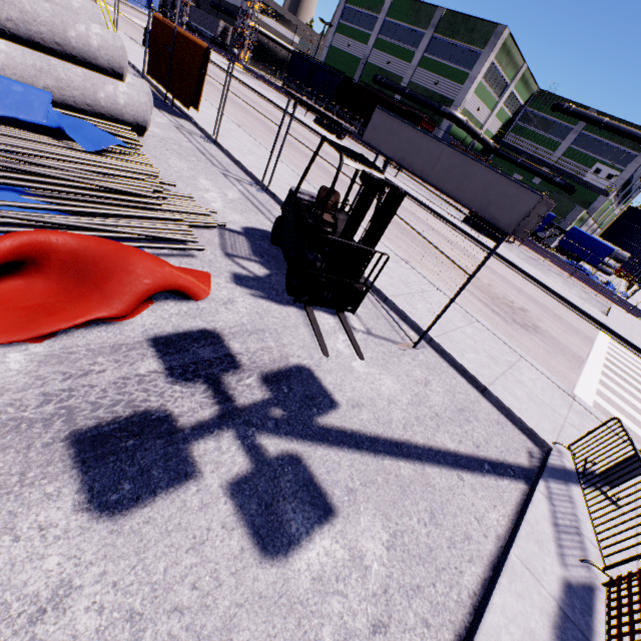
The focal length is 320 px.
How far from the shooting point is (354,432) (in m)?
3.71

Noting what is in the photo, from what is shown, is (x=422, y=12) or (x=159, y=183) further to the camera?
(x=422, y=12)

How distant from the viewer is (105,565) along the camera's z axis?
2016 mm

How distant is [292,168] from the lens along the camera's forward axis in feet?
38.7

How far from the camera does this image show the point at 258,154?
1129cm

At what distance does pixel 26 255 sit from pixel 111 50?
6842mm

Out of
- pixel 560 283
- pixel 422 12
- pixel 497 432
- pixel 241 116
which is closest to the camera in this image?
pixel 497 432

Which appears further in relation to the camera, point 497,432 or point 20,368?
point 497,432

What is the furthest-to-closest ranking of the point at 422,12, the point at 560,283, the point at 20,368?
the point at 422,12, the point at 560,283, the point at 20,368

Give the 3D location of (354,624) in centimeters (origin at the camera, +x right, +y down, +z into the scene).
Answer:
(24, 221, 233)

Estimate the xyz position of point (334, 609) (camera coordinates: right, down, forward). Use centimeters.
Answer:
(10, 212, 235)

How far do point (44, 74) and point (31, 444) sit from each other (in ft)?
25.3

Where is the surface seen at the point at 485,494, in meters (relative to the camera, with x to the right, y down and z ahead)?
(1.98, 2.09, 3.86)

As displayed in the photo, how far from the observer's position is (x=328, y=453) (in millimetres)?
3346

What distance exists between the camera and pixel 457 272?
11727mm

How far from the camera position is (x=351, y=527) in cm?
286

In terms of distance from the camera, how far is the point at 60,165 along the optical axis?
4.71 m

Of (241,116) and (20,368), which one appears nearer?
(20,368)

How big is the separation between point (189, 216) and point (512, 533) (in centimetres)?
642

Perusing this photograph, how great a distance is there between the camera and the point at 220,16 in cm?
6378

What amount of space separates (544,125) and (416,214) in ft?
138

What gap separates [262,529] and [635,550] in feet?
15.8

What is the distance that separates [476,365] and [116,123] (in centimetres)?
953
